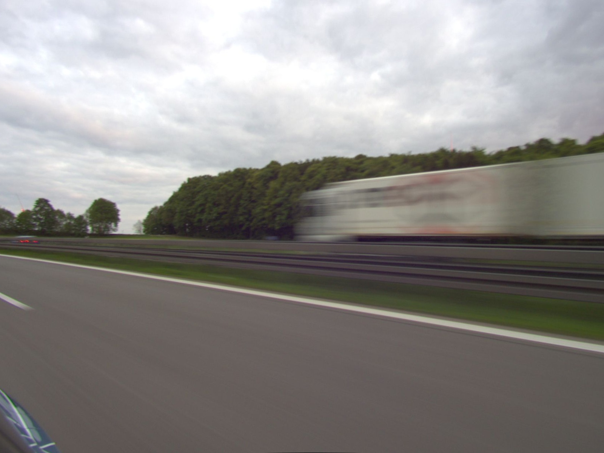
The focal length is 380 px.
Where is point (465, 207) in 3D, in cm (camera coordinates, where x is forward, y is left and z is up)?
(1458, -644, 71)

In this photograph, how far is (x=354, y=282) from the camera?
8902 mm

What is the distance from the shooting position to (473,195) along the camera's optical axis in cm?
1444

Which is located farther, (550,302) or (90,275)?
(90,275)

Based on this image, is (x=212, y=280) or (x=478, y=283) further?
(x=212, y=280)

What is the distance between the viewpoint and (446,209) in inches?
595

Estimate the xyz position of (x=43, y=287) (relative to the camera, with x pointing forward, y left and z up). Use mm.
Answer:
(10530, 7017, -1621)

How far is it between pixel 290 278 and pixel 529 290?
20.6 ft

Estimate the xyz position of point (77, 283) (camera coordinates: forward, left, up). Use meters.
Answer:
(11.20, 6.50, -1.61)

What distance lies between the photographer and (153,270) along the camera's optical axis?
13824 millimetres

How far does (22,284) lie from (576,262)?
13.6 m

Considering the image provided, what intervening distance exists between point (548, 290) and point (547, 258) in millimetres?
509

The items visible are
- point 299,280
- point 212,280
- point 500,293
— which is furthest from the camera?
point 212,280

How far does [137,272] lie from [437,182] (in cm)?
1209

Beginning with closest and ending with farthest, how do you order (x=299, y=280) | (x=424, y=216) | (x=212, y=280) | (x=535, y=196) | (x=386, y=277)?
(x=386, y=277)
(x=299, y=280)
(x=212, y=280)
(x=535, y=196)
(x=424, y=216)

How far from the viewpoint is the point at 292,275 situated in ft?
32.1

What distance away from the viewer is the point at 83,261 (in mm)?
19831

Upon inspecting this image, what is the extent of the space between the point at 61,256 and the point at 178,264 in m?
11.5

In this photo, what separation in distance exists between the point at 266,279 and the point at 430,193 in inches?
335

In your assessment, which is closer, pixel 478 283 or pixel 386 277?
pixel 478 283

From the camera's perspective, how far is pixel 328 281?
9.51 metres

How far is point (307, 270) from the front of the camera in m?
8.94

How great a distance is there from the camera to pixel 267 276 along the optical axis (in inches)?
423
